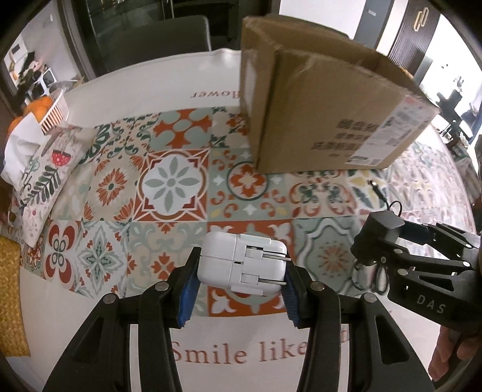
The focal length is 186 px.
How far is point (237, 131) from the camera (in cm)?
25.1
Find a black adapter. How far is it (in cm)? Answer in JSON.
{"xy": [381, 232], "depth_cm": 11.8}
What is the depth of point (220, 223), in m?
0.197
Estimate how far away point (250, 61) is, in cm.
14.6
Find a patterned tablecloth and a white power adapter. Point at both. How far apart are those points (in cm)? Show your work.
Patterned tablecloth: at (169, 181), depth ≈ 21.5 cm
White power adapter: at (241, 266), depth ≈ 8.5 cm
Offset across the image ≈ 10.4 cm
Depth offset = 21.5 − 8.5 = 13.0 cm
Total distance = √(offset across the image² + depth offset²) = √(10.4² + 13.0²) = 16.6 cm
